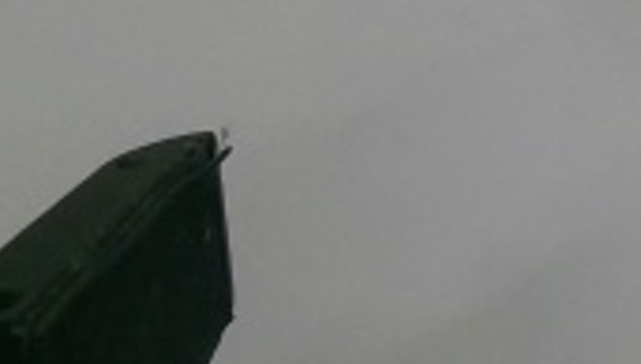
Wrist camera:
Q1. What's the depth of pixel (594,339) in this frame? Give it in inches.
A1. 7.0 inches from the camera.

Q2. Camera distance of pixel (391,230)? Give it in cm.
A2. Its depth is about 19.9 centimetres.

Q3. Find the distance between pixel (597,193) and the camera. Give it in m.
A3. The camera is 0.202 metres from pixel (597,193).

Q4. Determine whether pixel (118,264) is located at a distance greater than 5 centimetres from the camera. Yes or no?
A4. Yes

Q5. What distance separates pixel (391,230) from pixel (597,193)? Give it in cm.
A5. Roughly 5.5 centimetres.

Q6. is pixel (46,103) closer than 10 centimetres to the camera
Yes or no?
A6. No

